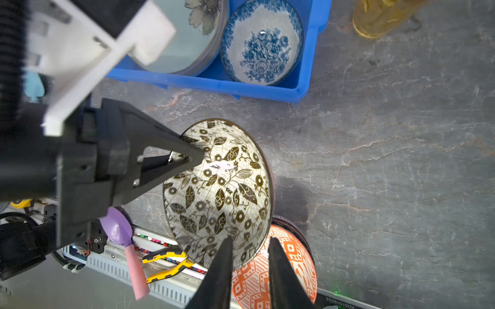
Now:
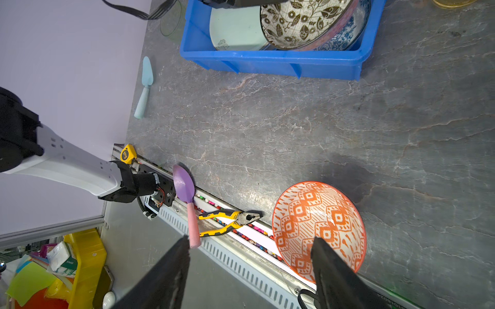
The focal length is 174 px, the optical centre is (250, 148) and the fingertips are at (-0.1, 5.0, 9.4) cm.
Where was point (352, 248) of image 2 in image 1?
[304, 279]
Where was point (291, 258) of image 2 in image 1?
[250, 303]
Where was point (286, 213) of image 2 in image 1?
[241, 251]
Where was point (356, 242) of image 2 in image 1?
[308, 274]
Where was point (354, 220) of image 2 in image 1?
[304, 251]
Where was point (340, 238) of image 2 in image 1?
[294, 267]
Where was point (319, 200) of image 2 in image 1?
[271, 233]
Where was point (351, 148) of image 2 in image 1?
[295, 171]
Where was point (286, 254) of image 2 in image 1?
[244, 300]
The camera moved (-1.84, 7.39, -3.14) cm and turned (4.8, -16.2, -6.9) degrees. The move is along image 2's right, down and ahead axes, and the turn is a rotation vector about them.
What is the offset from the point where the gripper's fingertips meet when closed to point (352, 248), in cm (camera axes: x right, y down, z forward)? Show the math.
Match in image 1: (304, 279)
Lens distortion: small
Without the rotation = (304, 279) rotated by (-4.8, 16.2, 6.9) degrees = (350, 334)
Disparity in y = 334 - 248 = 86 px
Pixels from centre = 334 - 148 = 186 px
Depth = (focal length * move down - pixels from centre * move ahead) / disparity = (174 * 7.39 - 186 * (-3.14)) / 86 = (1285.86 - (-584.04)) / 86 = 1869.9 / 86 = 21.7 cm
Right of the camera: about 12.7 cm
Down from the camera: about 11.7 cm
Offset = (right, down, depth) - fingertips = (12.7, 11.7, 21.7) - (-0.1, 5.0, 9.4) = (12.8, 6.7, 12.3) cm
Between the fingers? no
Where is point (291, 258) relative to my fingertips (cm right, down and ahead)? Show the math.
Match in image 1: (250, 303)
Lens distortion: small
Without the rotation = (250, 303) rotated by (-4.8, 16.2, 6.9) degrees = (280, 338)
Disparity in y = 338 - 258 = 80 px
Pixels from centre = 338 - 148 = 190 px
Depth = (focal length * move down - pixels from centre * move ahead) / disparity = (174 * 7.39 - 190 * (-3.14)) / 80 = (1285.86 - (-596.6)) / 80 = 1882.46 / 80 = 23.5 cm
Right of the camera: about 5.6 cm
Down from the camera: about 13.8 cm
Offset = (right, down, depth) - fingertips = (5.6, 13.8, 23.5) - (-0.1, 5.0, 9.4) = (5.7, 8.8, 14.1) cm
Between the fingers? no
